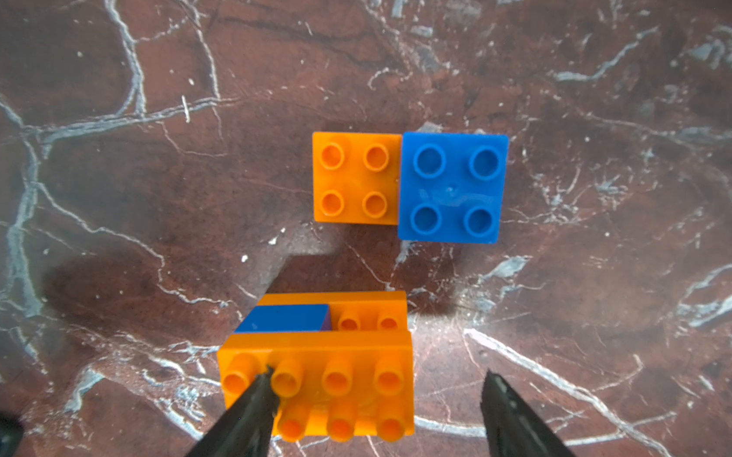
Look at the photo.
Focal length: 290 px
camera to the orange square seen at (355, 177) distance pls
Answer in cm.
~10.9 cm

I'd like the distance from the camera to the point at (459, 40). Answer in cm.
~10.5 cm

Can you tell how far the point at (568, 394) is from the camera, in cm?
~13.6 cm

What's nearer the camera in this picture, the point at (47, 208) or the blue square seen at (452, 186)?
the blue square seen at (452, 186)

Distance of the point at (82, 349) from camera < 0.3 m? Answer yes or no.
yes

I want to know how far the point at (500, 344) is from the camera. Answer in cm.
~13.3 cm

